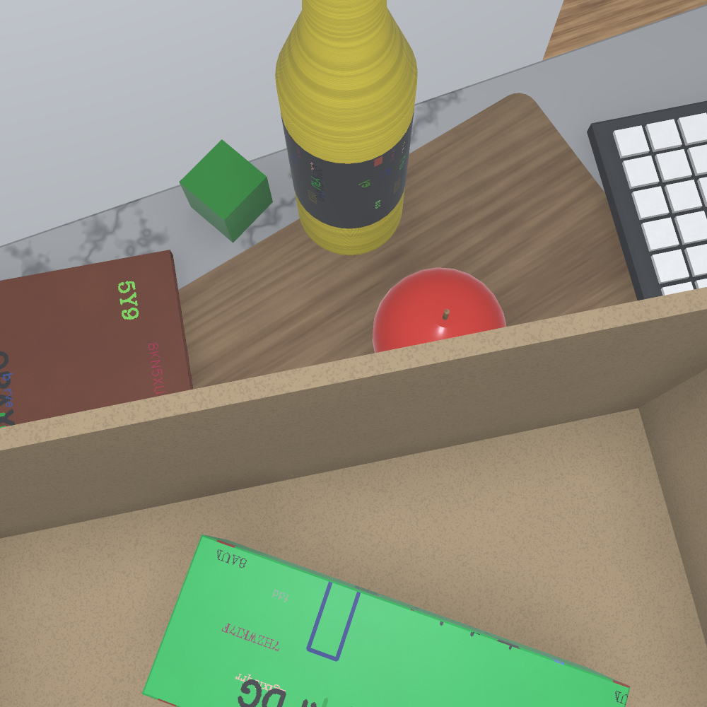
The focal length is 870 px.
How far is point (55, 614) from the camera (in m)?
0.444
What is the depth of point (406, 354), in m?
0.252
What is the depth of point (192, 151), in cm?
100.8
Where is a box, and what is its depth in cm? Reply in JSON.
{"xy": [341, 647], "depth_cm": 36.9}
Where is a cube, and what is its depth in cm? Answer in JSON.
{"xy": [227, 190], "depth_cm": 46.7}
